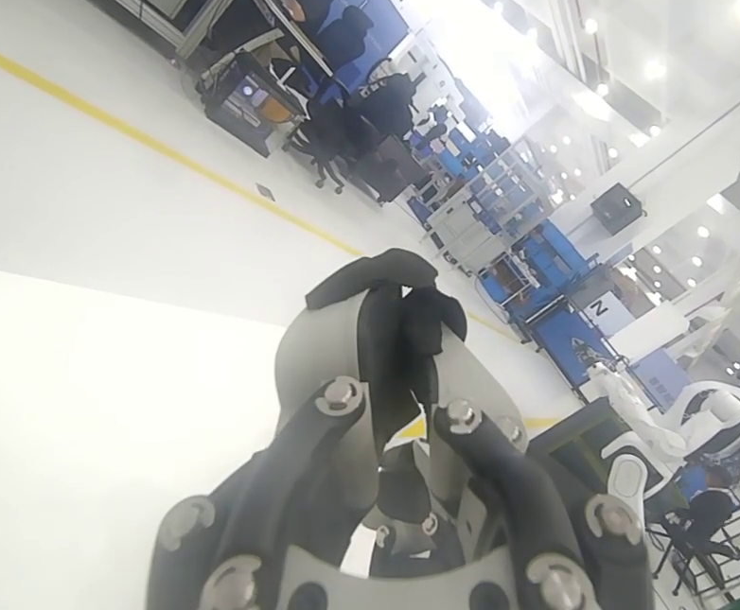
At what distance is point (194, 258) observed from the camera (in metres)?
1.78

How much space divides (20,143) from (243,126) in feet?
5.21

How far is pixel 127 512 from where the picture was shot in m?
0.34

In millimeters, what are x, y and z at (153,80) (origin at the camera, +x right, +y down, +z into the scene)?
(-1200, -1271, 2527)

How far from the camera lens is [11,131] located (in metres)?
1.49

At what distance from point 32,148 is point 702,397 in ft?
8.72

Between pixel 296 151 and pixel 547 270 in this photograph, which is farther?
pixel 547 270

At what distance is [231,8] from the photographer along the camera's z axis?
2.80m

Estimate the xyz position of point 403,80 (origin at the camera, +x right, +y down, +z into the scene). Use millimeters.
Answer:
(319, -1941, 3638)

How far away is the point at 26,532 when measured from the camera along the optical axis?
0.29 metres

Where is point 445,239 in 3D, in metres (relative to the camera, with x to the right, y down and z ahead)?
(1.160, -0.968, 6.157)

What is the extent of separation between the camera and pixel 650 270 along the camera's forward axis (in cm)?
870.0

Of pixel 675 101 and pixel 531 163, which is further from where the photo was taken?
pixel 675 101

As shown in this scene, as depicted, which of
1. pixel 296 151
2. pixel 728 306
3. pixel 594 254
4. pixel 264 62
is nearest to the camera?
pixel 264 62

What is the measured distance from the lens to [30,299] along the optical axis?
396mm

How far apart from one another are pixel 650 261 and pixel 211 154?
9391 mm

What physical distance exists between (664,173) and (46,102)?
8.15 meters

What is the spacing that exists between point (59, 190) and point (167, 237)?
355 mm

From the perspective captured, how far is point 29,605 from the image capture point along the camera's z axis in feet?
0.89

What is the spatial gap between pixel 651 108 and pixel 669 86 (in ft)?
1.47

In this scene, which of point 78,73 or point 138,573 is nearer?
point 138,573

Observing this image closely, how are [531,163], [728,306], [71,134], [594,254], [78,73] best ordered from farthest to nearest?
[728,306] → [594,254] → [531,163] → [78,73] → [71,134]

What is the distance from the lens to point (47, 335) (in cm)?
38.6
